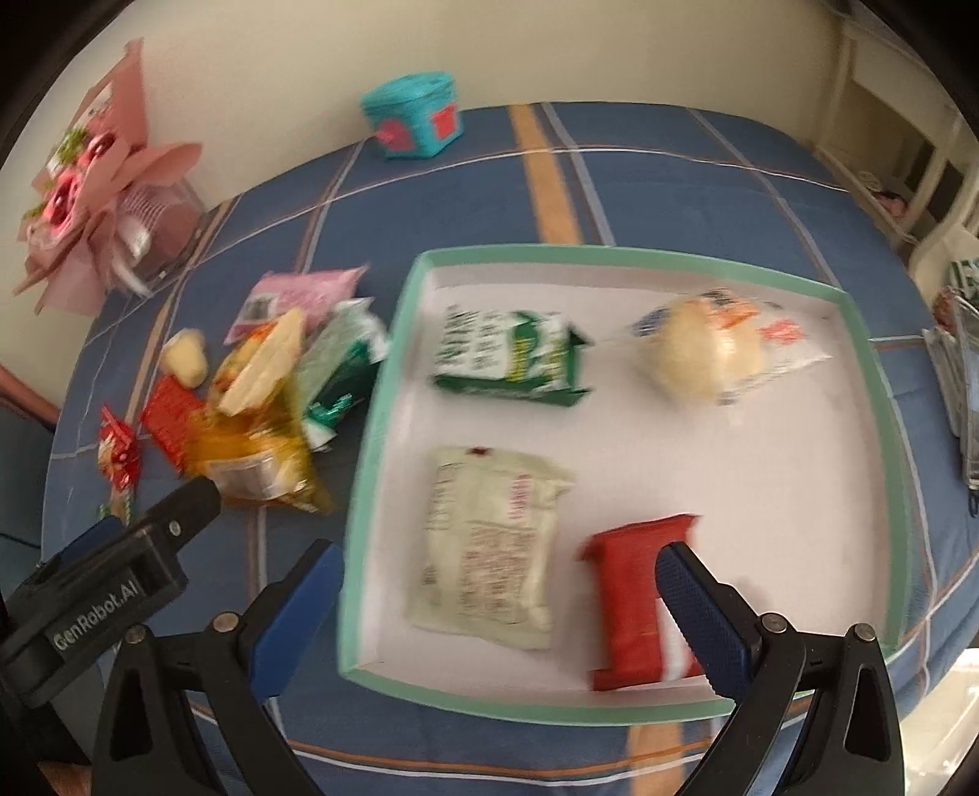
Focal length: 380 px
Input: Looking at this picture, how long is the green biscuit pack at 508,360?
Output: It's 7.2 centimeters long.
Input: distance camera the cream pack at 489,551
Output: Maybe 15.0 centimeters.
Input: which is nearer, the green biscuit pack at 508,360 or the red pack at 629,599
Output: Pretty sure it's the red pack.
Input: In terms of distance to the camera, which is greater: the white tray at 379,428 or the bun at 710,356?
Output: I think the white tray.
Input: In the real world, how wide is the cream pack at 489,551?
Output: Close to 5.4 centimeters.
